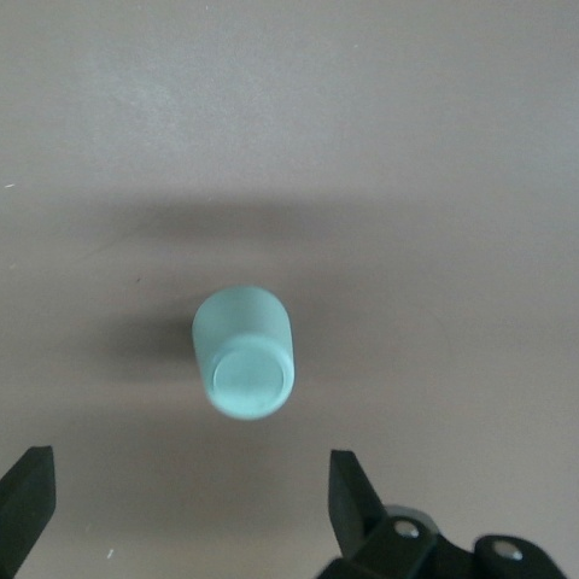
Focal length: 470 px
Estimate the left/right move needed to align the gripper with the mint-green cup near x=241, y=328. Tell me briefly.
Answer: 2.1 cm to the right, roughly.
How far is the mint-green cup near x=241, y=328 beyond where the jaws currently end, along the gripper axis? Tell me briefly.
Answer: Around 13.5 cm to go.
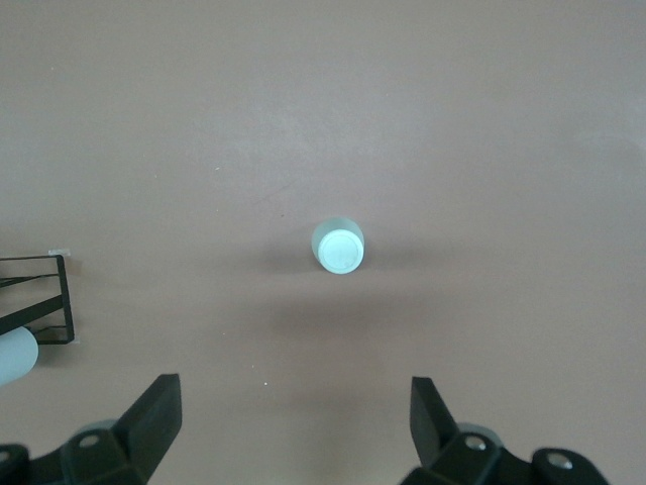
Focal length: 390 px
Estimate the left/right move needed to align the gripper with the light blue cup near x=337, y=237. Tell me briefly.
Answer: 2.8 cm to the right, roughly.
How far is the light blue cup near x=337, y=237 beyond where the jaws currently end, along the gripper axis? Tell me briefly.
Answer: Around 31.9 cm to go.
